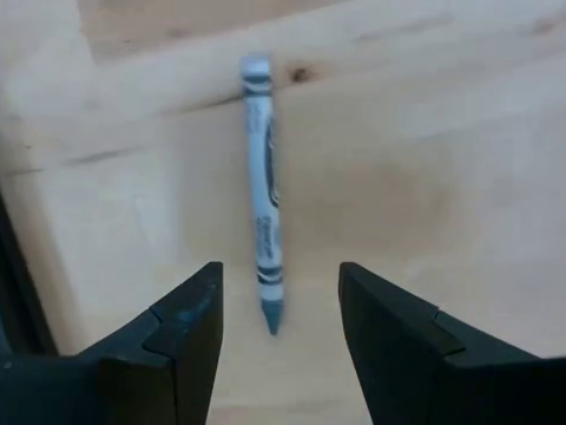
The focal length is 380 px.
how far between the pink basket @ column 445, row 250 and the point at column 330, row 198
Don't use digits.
can't see any pink basket
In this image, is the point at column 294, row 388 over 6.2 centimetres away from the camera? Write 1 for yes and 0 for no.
1
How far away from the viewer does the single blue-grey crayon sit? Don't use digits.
twelve centimetres
